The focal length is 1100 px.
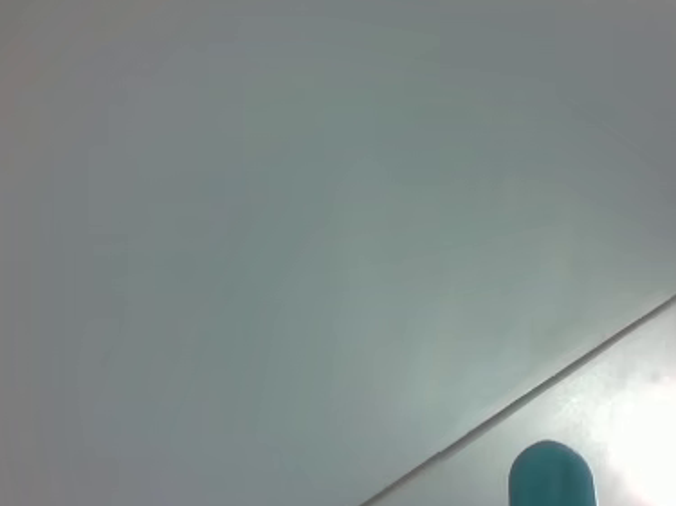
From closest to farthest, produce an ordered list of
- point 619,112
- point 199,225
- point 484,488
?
point 199,225 → point 619,112 → point 484,488

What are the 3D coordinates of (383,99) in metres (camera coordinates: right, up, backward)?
(0.019, 0.064, -0.459)

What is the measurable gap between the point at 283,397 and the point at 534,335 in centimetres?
20.5

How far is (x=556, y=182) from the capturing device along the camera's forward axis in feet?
1.93

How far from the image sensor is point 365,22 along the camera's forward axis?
16.98 inches

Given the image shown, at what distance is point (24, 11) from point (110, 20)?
0.100 feet

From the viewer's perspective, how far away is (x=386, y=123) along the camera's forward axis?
46.8cm

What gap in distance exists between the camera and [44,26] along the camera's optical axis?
0.34m

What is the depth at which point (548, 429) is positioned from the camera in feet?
2.39

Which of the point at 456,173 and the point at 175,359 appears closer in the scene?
the point at 175,359

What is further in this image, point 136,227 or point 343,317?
point 343,317

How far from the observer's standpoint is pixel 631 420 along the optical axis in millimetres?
826

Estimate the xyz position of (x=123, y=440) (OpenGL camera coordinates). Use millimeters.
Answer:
(-87, -76, -443)

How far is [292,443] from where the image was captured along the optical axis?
528mm

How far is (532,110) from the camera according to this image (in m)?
0.54

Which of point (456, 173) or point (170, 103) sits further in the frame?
point (456, 173)

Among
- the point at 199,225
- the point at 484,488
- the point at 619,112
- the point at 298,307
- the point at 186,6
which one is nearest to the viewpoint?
the point at 186,6

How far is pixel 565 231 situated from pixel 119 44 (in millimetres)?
334

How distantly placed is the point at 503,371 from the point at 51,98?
374mm

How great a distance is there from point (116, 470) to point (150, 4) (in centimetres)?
19.5

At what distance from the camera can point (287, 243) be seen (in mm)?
458

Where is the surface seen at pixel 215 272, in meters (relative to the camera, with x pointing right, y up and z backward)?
(-0.049, -0.008, -0.436)
